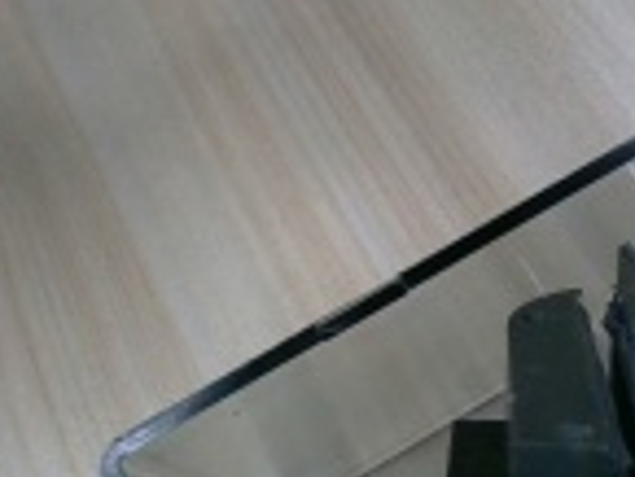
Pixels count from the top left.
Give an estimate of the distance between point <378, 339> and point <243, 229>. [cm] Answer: 6.3 cm
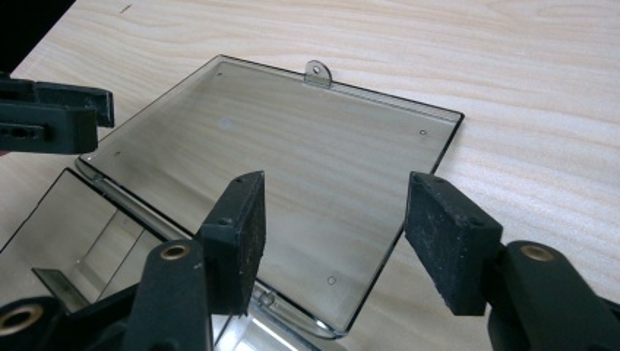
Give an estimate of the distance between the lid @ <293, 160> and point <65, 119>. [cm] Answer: 11.3 cm
